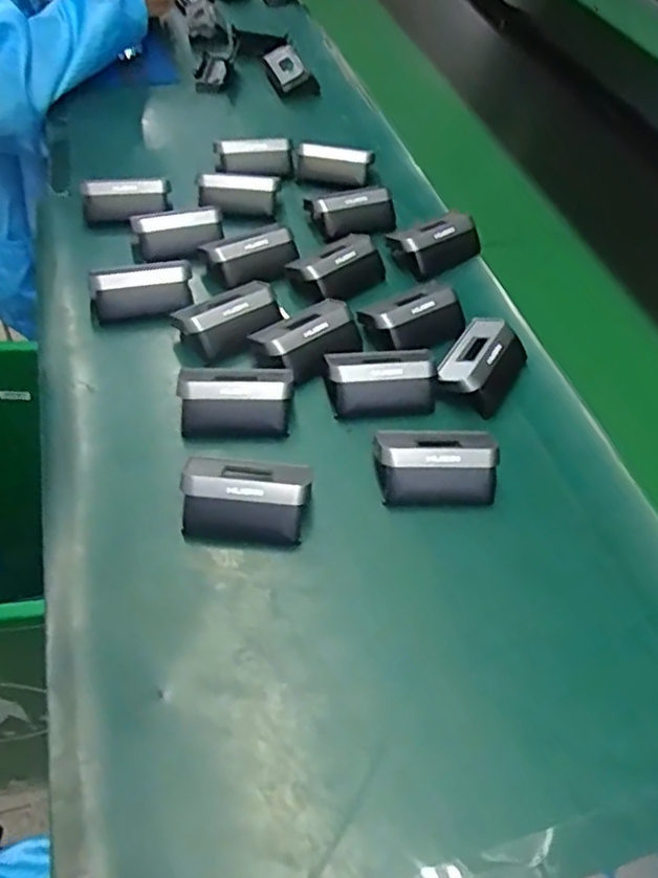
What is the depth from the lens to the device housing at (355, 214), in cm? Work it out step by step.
Edge pixels: (311, 220), (393, 206)
Physical size across the view ≈ 7.4 cm
Apparent size = √((393 - 311)² + (220 - 206)²) = 83 px
Focal length ≈ 690 px
Depth = focal length · physical size / apparent size = 690 · 7.4 / 83 = 61.5 cm
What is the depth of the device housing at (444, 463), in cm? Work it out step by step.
Edge pixels: (374, 464), (498, 464)
Physical size across the view ≈ 7.6 cm
Apparent size = 498 - 374 = 124 px
Depth = focal length · physical size / apparent size = 690 · 7.6 / 124 = 42.3 cm
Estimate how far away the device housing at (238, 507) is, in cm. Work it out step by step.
Edge pixels: (180, 486), (309, 498)
Physical size across the view ≈ 7.5 cm
Apparent size = √((309 - 180)² + (498 - 486)²) = 130 px
Depth = focal length · physical size / apparent size = 690 · 7.5 / 130 = 39.8 cm
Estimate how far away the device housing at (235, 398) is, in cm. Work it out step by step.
Edge pixels: (177, 393), (292, 393)
Physical size across the view ≈ 7.5 cm
Apparent size = 292 - 177 = 115 px
Depth = focal length · physical size / apparent size = 690 · 7.5 / 115 = 45.0 cm
